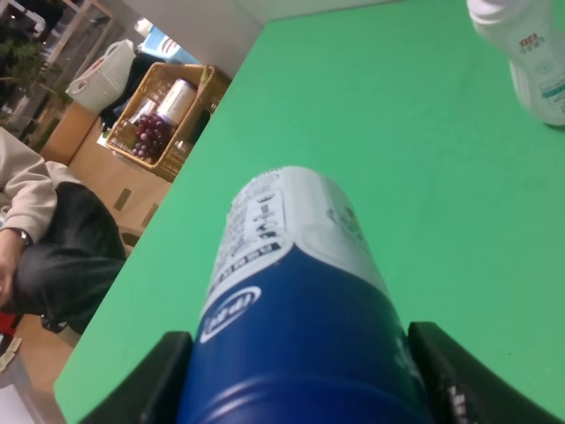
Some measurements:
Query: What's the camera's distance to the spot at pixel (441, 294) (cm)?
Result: Approximately 37.7cm
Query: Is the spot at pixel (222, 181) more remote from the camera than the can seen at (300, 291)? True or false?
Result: True
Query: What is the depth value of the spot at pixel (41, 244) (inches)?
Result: Approximately 50.1in
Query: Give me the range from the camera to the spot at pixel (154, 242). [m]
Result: Approximately 0.714m
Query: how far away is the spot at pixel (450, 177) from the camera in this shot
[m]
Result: Approximately 0.423m
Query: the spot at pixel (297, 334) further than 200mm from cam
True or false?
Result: False
